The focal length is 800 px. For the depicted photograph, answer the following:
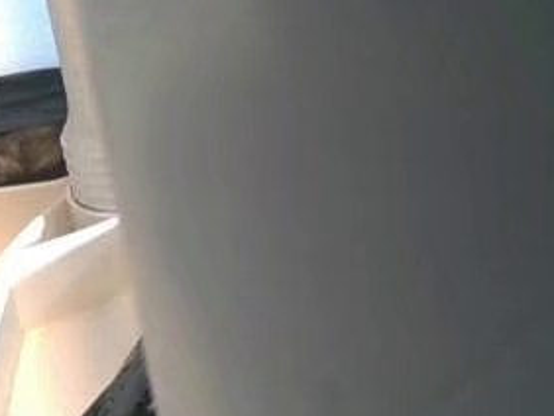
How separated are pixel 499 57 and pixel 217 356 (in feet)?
0.093

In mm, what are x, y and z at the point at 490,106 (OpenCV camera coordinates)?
(12, -6, 43)

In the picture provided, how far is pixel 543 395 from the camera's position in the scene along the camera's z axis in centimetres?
4.9

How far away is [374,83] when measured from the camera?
0.144 feet

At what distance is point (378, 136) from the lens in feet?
0.147

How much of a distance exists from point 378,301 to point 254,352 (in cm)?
1.0

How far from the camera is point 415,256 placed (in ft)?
0.154

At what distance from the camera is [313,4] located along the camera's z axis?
0.044 meters

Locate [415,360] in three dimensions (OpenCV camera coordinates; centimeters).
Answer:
(0.9, 1.0, 5.0)

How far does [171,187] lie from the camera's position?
5.4cm

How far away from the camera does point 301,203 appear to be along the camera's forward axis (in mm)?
48

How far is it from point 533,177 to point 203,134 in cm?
2.1

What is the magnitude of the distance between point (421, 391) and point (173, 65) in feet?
0.085

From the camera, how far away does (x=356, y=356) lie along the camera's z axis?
0.051 metres

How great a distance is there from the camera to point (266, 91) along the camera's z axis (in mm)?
47

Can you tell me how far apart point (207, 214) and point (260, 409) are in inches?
0.56

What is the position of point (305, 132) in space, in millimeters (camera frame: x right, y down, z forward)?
(2, -4, 47)
